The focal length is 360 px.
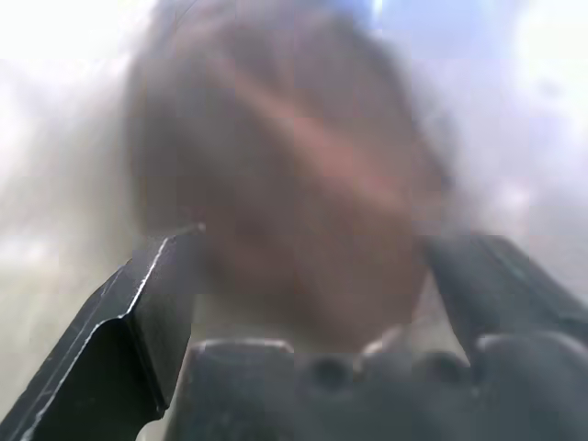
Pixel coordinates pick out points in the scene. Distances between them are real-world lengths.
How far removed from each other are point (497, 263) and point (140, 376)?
0.071m

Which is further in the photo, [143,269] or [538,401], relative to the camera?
[143,269]

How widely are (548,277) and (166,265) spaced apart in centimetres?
7.4

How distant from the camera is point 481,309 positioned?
0.064 m

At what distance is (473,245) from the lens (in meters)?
0.074

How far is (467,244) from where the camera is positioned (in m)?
0.075

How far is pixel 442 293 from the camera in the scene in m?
0.076

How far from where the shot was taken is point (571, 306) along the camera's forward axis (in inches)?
2.33

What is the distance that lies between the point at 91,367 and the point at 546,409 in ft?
0.210

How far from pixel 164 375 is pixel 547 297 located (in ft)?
0.232

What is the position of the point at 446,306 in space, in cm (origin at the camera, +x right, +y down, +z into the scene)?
(3.3, 1.8, 7.5)

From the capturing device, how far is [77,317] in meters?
0.061

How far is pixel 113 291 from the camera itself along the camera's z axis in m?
0.065

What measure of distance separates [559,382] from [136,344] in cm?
6.4

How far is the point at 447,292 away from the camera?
0.074 meters

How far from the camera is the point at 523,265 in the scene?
69mm

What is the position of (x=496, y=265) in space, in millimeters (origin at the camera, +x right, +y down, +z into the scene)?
(40, 9, 69)

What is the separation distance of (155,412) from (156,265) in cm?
2.9

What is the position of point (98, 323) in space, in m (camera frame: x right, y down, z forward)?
(-0.031, 0.017, 0.059)

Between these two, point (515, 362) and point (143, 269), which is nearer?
point (515, 362)
